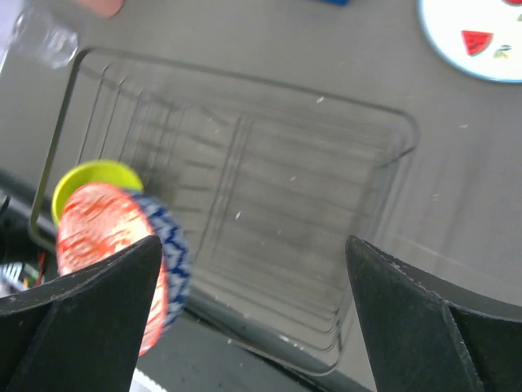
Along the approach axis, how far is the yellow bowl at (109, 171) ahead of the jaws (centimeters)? 21.1
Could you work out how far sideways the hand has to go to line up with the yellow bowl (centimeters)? left: 19.1
